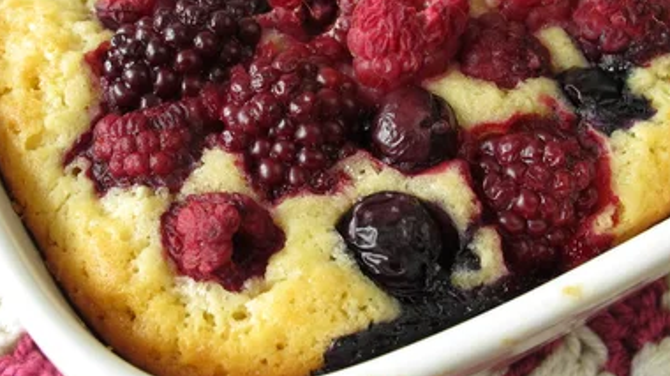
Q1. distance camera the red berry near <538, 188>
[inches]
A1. The red berry near <538, 188> is at a depth of 8.3 inches.

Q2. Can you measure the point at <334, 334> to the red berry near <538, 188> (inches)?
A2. The vector from the point at <334, 334> to the red berry near <538, 188> has a length of 1.5 inches.

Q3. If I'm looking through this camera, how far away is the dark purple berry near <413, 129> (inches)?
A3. Looking through the camera, the dark purple berry near <413, 129> is about 8.3 inches away.

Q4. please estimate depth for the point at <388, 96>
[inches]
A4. The z-distance from the camera to the point at <388, 96> is 8.5 inches.

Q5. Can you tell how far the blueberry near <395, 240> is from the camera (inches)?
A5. From the lens, the blueberry near <395, 240> is about 8.0 inches away.

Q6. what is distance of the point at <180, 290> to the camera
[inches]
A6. From the lens, the point at <180, 290> is about 8.1 inches away.

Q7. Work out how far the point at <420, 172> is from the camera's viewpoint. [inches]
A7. The camera depth at the point at <420, 172> is 8.4 inches.

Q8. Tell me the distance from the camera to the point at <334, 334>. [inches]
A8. The distance from the camera to the point at <334, 334> is 8.0 inches.

